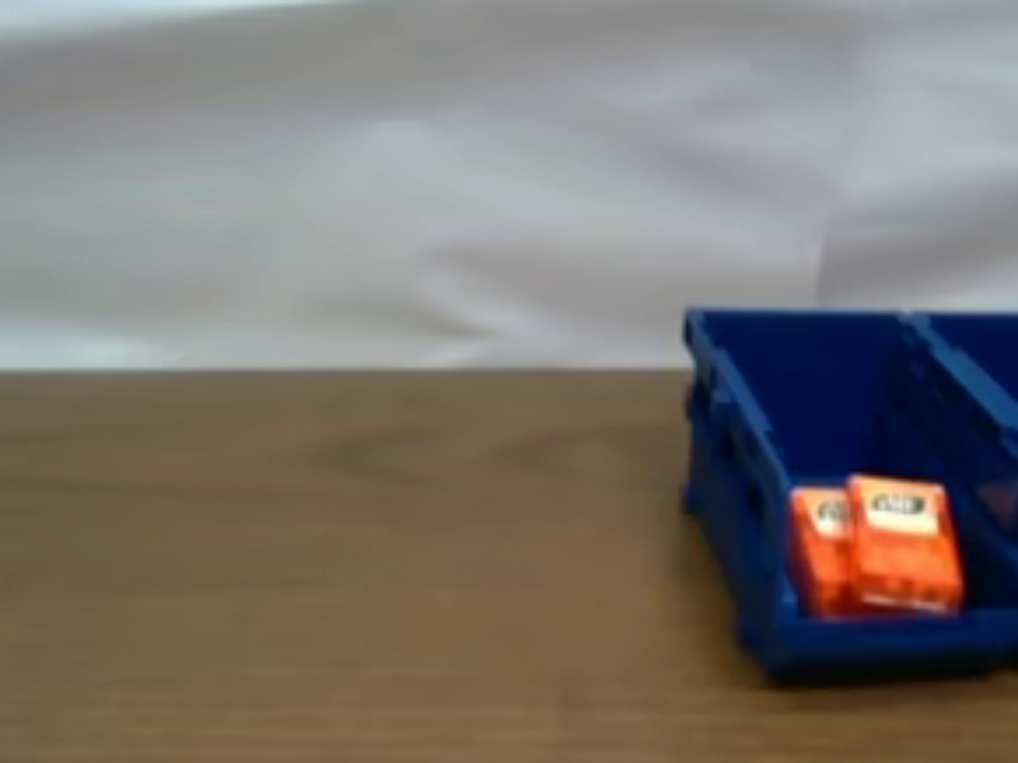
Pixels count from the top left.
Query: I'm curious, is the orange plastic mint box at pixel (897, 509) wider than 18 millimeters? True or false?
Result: True.
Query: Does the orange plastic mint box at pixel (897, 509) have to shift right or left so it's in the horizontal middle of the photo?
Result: Left.
